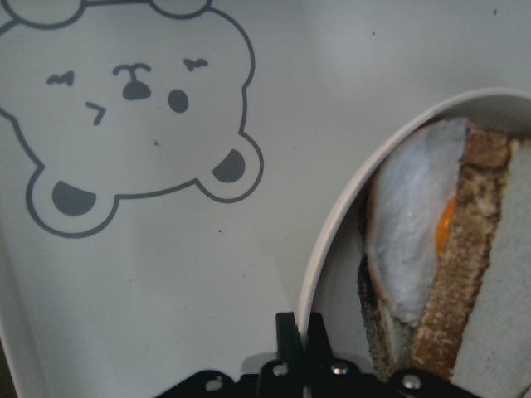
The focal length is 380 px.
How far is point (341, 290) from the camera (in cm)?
18.6
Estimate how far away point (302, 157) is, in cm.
20.3
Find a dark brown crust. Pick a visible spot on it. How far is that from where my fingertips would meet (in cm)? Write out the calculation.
Where the fingertips would meet: pixel (297, 338), depth ~ 16.0 cm
Dark brown crust: pixel (463, 259), depth ~ 15.7 cm
Forward = object depth - fingertip depth = 15.7 - 16.0 = -0.3 cm
Right of the fingertips ~ 6.8 cm
Down from the fingertips ~ -3.3 cm
Straight-line distance = sqrt(forward**2 + right**2 + down**2) = sqrt((-0.3)**2 + 6.8**2 + (-3.3)**2) = 7.6 cm
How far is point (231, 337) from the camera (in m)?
0.195
